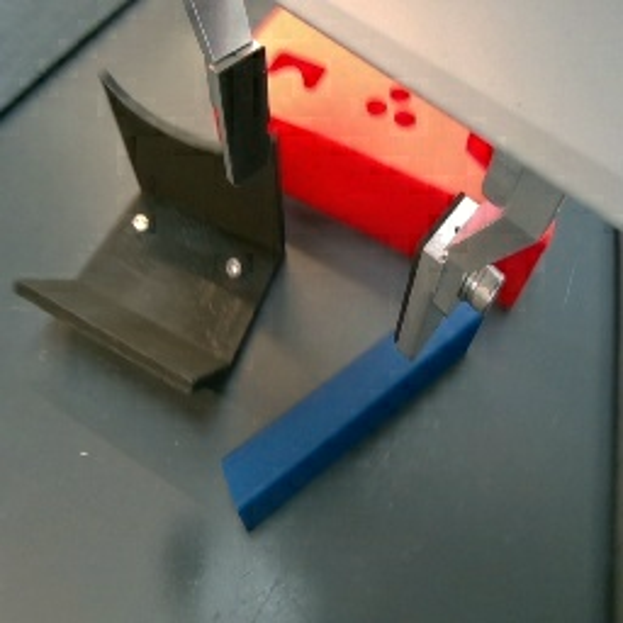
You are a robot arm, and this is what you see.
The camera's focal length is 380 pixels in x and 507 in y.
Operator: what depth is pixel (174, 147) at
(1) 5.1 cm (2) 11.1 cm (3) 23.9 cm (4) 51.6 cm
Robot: 3
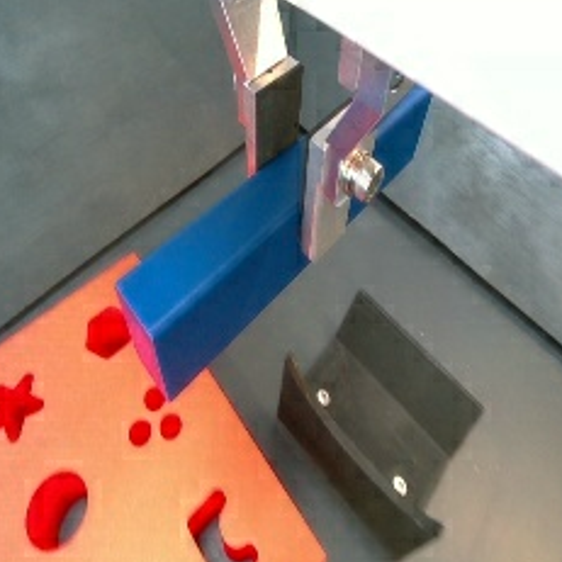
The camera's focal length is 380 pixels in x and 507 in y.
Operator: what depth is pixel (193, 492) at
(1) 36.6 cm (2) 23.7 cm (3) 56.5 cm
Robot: 2
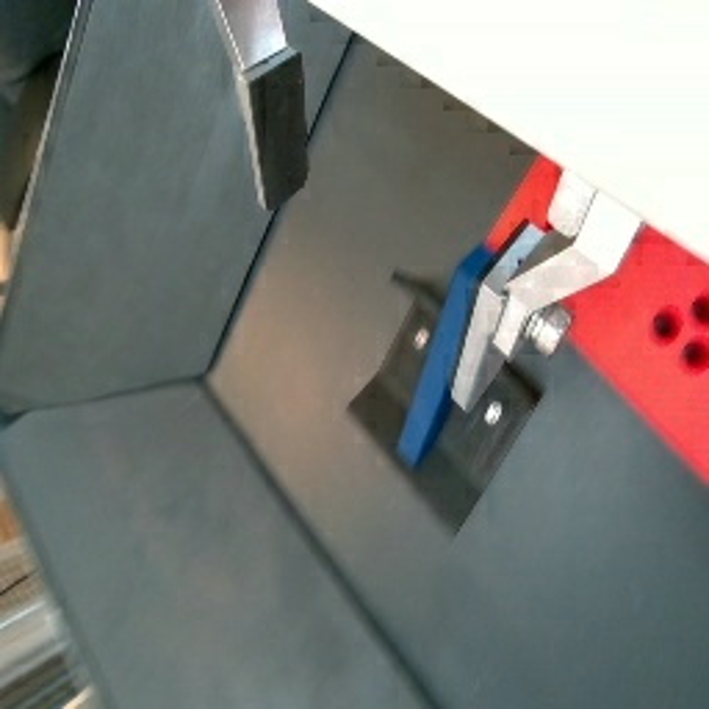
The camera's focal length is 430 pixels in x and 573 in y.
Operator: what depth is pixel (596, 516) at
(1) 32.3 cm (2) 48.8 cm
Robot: 1
